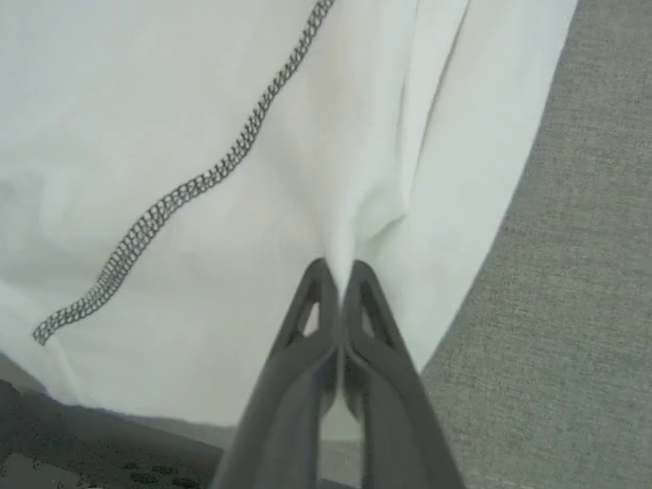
### quick q: the spot at (147, 96) under 70 mm from the cam? Reply YES or NO.
NO

### From the camera's point of view, is the spot at (438, 37) or the spot at (14, 88) farther away? Answer in a sentence.
Out of the spot at (14, 88) and the spot at (438, 37), the one further from the camera is the spot at (14, 88).

### distance from camera to the spot at (594, 71)? Answer in a sentence.
The spot at (594, 71) has a depth from the camera of 134 mm.

### What's the as-the-crow-flies distance from the spot at (455, 119) to the spot at (631, 70)? Answer in a sentence.
Measured in 3D, the distance from the spot at (455, 119) to the spot at (631, 70) is 57 mm.

### depth of the spot at (455, 119)
Answer in a sentence.
The z-distance from the camera to the spot at (455, 119) is 119 mm.

